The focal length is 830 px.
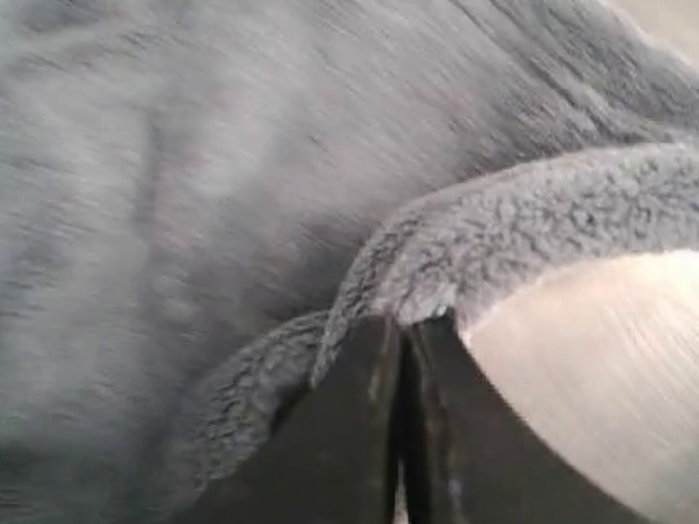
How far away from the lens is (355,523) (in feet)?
0.22

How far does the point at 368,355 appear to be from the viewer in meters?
0.10

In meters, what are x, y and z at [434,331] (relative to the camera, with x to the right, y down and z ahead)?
(0.011, 0.009, 0.110)

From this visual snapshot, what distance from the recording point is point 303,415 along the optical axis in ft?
0.29

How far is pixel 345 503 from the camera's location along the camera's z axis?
70mm

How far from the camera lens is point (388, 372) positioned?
3.89 inches

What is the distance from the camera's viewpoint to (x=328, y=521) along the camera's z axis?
0.07 meters

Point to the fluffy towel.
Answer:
(195,157)

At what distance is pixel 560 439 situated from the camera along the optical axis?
0.489 feet

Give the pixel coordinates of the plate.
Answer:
[664, 358]

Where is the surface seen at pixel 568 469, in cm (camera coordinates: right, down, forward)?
(2.0, 1.9, 7.8)

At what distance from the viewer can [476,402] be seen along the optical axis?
91mm

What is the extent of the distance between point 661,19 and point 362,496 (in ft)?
0.48
